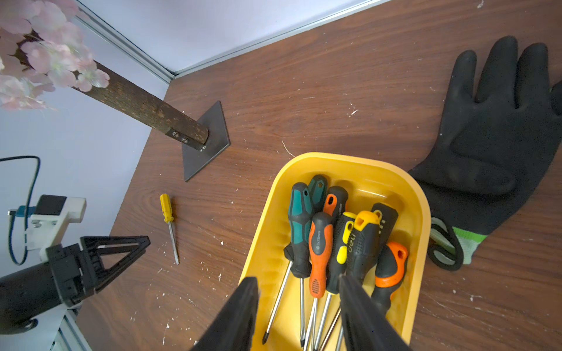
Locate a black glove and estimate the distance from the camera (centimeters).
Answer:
(486, 145), 19.6 centimeters

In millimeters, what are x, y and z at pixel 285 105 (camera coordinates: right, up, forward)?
(-8, 129, 378)

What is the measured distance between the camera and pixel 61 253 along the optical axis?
24.9 centimetres

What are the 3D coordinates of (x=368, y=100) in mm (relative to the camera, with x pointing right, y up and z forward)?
(118, 107, 294)

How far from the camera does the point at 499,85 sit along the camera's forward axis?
7.88 inches

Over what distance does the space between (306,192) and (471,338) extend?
191mm

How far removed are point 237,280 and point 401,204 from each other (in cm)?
25.6

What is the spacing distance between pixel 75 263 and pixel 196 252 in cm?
15.9

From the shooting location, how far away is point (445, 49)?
0.260 metres

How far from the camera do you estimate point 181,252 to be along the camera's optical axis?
39.5cm

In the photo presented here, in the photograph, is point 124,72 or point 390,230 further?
point 124,72

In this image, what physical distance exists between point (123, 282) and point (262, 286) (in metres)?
0.438

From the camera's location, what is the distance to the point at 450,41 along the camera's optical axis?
260 millimetres

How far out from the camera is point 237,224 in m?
0.346

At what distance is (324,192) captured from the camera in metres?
0.257

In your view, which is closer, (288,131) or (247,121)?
(288,131)

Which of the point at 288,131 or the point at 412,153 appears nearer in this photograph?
the point at 412,153

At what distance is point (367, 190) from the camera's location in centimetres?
24.5
